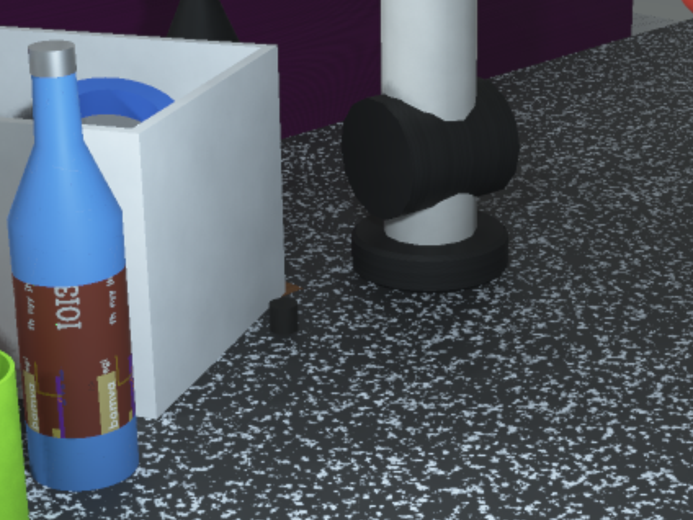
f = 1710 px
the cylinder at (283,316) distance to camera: 4.6 feet
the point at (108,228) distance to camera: 3.7 feet
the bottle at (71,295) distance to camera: 3.6 feet
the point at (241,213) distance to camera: 4.5 feet
